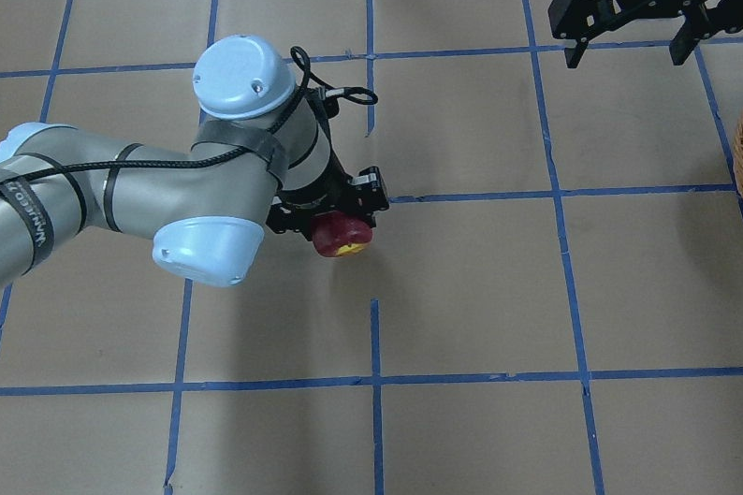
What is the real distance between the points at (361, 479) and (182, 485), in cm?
20.6
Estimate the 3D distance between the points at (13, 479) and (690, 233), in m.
0.880
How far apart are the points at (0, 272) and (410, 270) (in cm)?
51.1
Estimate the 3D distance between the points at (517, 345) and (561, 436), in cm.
11.3
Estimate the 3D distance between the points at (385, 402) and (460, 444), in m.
0.098
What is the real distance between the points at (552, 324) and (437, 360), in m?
0.149
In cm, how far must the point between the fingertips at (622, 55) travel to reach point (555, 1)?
10.3
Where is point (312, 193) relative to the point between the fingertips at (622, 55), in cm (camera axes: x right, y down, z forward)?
-27.6, 11.8, 7.4
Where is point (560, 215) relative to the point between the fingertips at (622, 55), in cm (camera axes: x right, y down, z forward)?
3.7, 14.1, 29.3
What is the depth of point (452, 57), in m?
0.977
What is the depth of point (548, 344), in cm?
79.3
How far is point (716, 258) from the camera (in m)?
0.826
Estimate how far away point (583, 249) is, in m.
0.838
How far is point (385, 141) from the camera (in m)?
0.921
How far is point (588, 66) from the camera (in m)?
0.952
